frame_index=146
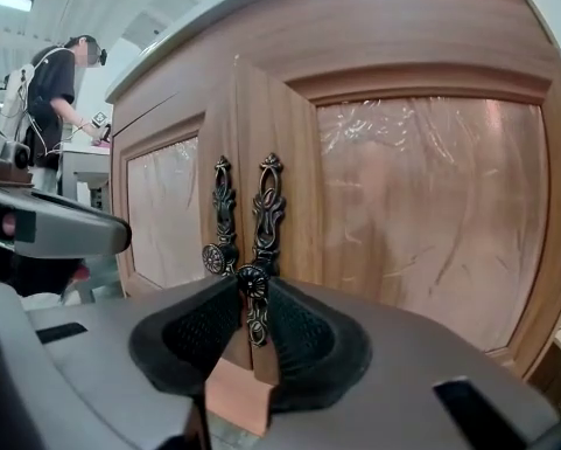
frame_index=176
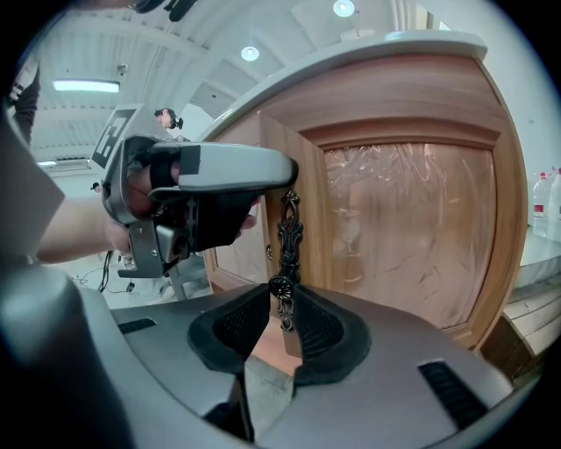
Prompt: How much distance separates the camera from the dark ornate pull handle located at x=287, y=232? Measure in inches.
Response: 4.4 inches

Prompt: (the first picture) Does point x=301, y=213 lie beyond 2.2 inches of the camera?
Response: Yep

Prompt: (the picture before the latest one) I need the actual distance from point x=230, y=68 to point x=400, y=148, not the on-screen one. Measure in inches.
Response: 6.1 inches

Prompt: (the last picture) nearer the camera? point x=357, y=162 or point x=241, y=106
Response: Point x=357, y=162

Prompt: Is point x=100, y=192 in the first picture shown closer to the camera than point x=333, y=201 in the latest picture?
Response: Nope

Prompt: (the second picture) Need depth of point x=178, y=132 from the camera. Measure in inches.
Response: 89.0 inches

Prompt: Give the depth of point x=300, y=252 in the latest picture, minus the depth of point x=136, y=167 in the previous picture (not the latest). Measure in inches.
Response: -3.2 inches

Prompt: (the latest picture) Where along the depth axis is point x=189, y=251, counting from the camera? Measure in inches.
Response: 4.6 inches

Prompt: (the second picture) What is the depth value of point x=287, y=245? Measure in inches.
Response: 4.4 inches

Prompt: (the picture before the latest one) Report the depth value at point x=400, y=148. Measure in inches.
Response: 4.1 inches

